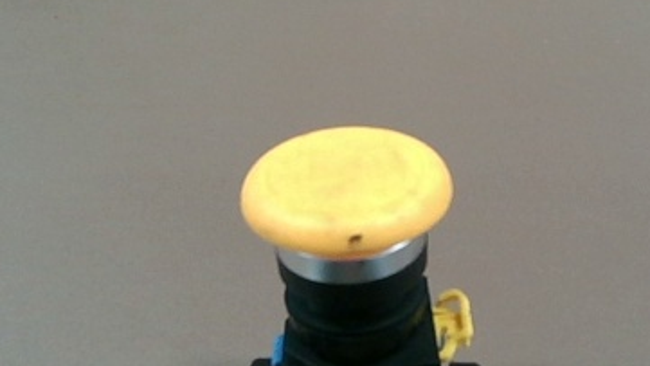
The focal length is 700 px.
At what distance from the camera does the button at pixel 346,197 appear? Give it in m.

0.120 metres.

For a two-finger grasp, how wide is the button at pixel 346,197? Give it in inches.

1.5 inches.

